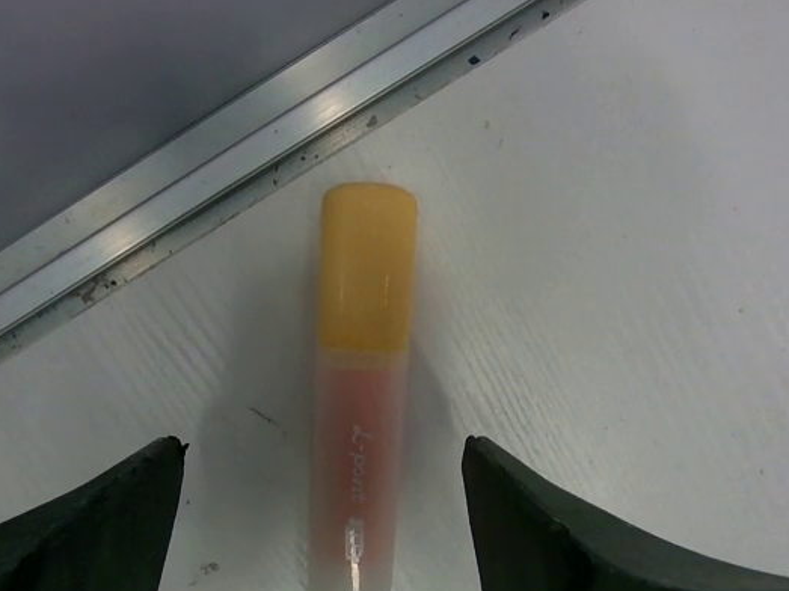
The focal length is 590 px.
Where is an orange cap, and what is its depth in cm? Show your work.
Location: (370, 219)
Edges: (363, 349), (370, 184)
Size in pixels = √((370 − 363)² + (349 − 184)²) = 165 px
True size ≈ 4.0 cm
Depth = focal length × true size ÷ size in pixels = 590 × 4.0 ÷ 165 = 14.3 cm
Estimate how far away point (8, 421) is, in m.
0.17
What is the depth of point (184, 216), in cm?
16.0
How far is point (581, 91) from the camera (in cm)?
15.6
